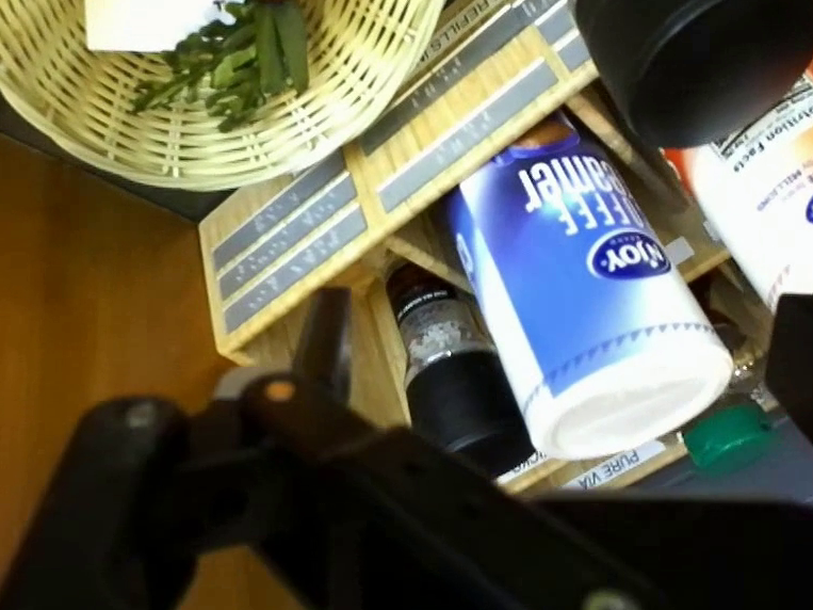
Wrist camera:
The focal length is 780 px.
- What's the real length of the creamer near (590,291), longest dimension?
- around 12.6 cm
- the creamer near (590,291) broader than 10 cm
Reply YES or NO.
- NO
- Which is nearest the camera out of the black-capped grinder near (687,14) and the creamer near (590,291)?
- the black-capped grinder
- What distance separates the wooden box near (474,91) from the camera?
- around 32.7 cm
